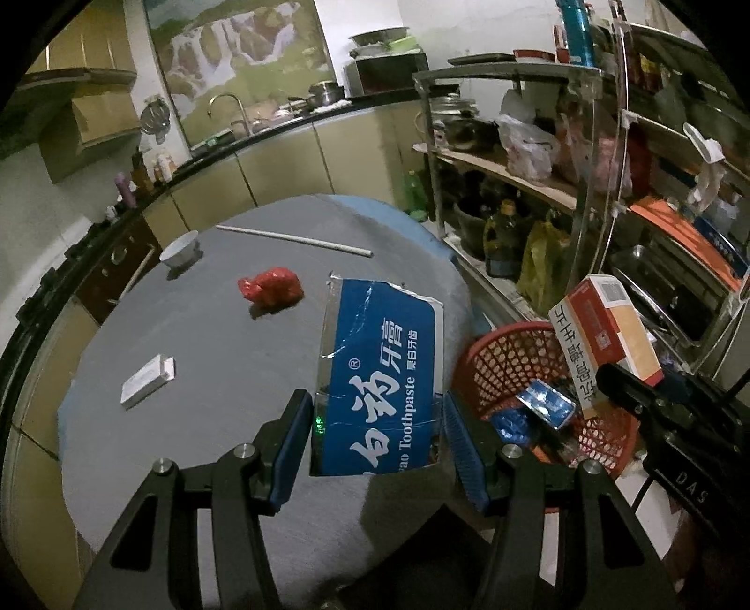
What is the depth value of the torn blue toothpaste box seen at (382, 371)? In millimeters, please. 117
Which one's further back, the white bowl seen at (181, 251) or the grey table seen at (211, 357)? white bowl
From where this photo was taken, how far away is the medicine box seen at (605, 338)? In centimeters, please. 12.8
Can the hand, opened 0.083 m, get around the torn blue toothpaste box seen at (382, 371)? yes
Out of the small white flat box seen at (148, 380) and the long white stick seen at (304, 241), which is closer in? small white flat box
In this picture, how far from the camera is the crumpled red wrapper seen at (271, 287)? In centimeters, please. 35.8
